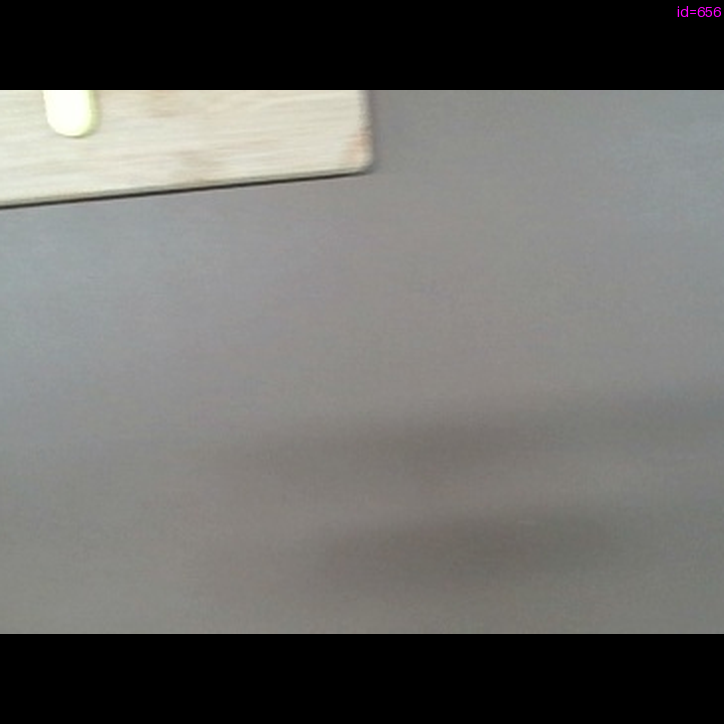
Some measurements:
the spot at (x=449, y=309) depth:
46.6 cm.
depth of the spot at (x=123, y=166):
43.3 cm.
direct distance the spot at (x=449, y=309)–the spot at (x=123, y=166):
20.4 cm.
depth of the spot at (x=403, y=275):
46.2 cm.
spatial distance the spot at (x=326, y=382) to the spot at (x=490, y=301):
11.0 cm.
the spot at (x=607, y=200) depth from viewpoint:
46.9 cm.
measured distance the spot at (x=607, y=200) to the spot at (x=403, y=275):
13.0 cm.
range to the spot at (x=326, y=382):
46.3 cm.
